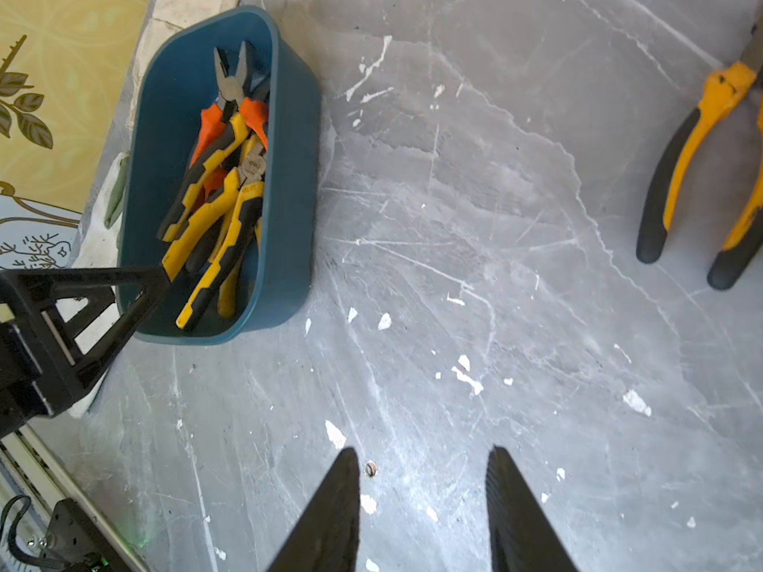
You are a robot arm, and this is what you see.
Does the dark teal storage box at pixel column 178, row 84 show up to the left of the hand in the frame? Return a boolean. True
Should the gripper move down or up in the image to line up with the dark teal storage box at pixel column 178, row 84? Up.
